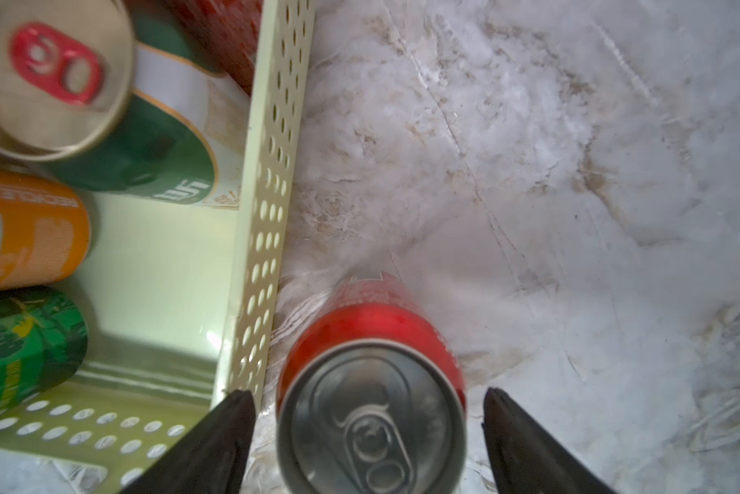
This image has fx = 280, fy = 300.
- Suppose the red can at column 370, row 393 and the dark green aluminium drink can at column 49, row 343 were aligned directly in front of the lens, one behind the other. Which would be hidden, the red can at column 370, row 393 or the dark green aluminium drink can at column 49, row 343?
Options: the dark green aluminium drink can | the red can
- the dark green aluminium drink can
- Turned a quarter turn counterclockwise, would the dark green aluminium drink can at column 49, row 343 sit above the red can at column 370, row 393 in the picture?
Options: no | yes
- no
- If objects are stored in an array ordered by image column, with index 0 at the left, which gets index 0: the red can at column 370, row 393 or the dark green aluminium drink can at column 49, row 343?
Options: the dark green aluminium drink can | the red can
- the dark green aluminium drink can
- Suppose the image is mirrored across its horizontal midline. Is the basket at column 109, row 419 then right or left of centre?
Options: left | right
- left
